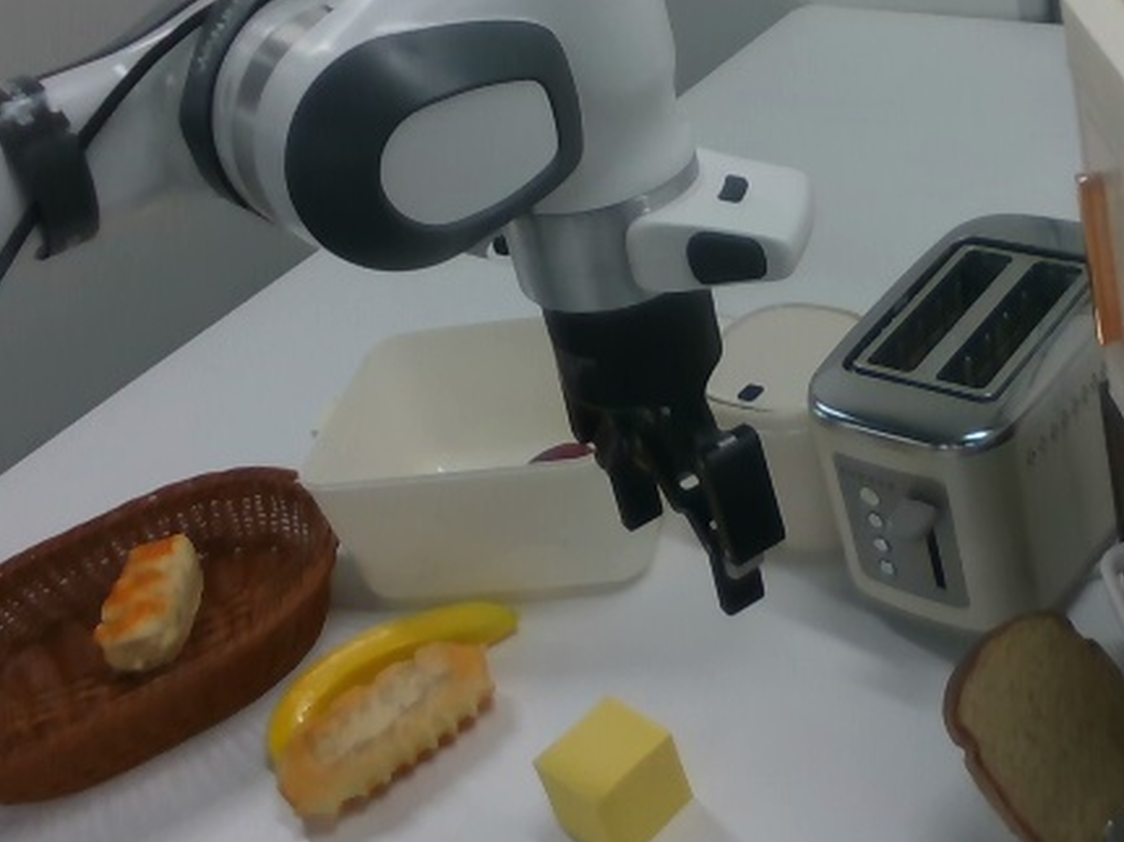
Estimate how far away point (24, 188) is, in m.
0.587
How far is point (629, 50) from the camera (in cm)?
60.9
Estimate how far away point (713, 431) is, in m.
0.689
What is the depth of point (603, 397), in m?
0.686
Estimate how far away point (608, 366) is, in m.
0.677
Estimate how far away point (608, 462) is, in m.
0.779
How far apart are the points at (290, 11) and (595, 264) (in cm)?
15.2
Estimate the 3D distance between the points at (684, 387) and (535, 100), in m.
0.165
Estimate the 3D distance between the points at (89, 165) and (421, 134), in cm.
14.7
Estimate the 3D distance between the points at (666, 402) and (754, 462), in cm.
4.6
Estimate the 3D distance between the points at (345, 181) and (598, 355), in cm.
15.9
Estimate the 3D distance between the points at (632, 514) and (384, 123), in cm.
31.5
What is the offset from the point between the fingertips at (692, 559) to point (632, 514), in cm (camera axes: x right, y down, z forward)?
-3.1, -1.8, 2.6
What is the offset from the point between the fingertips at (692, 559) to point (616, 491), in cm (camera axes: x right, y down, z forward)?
-3.8, -3.1, 1.6
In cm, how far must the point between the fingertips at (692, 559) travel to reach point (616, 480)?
5.5
